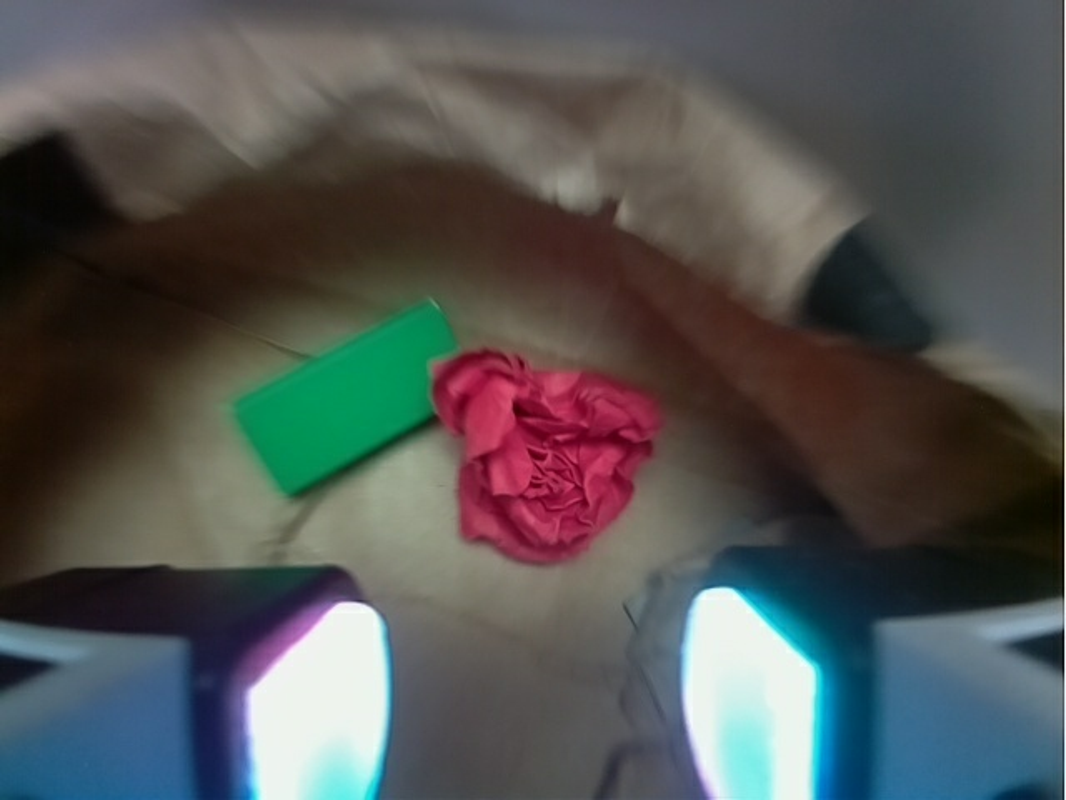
If the camera rolled a half turn around its lens axis, which side of the image would the green block @ column 360, row 395 be on, right or left?
=> right
Cutting the print down the middle and keeping only the right piece, would you still have most of the green block @ column 360, row 395?
=> no
